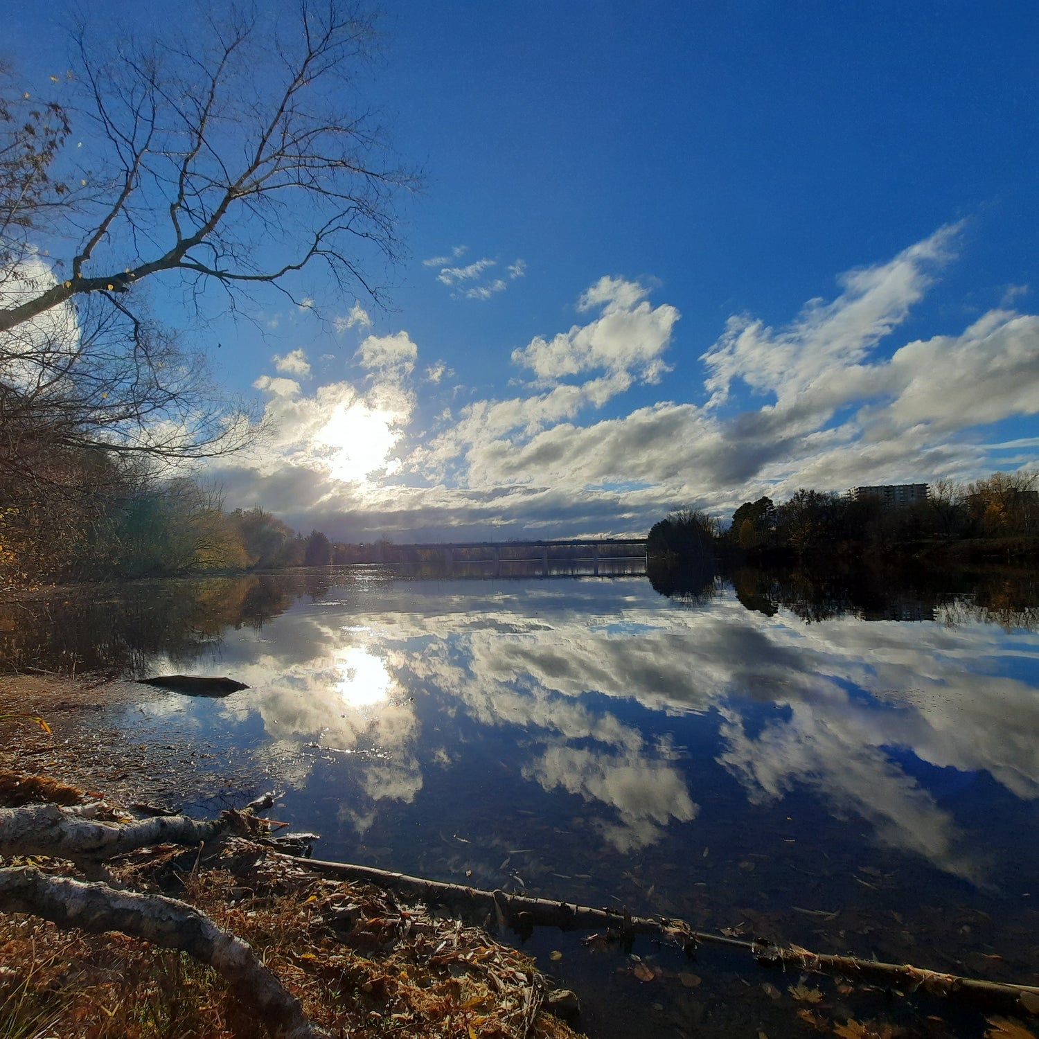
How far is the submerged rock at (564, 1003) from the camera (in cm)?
375.2
